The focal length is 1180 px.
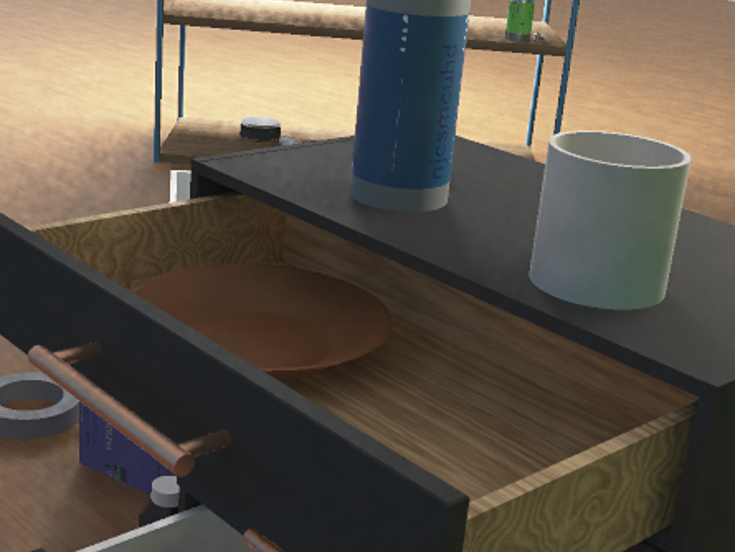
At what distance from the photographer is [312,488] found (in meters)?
0.500

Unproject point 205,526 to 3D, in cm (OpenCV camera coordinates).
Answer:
(-12.4, 19.1, 90.0)

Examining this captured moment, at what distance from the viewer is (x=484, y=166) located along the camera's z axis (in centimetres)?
85.6

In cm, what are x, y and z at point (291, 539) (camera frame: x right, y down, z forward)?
(-3.3, 11.6, 51.9)

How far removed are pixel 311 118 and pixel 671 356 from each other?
2244 mm

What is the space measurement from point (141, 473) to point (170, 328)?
654 mm

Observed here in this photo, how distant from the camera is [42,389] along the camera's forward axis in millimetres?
1346

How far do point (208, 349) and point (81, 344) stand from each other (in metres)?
0.116

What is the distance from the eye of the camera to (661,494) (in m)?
0.562

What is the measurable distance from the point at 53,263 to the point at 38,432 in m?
0.676

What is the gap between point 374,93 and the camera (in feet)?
2.361

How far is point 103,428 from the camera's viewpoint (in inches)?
47.00

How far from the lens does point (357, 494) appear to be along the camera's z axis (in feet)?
1.570

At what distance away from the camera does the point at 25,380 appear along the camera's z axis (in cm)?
134.0

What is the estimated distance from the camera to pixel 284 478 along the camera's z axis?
51.4cm

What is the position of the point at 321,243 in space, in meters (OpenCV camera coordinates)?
(-0.033, -0.023, 0.830)
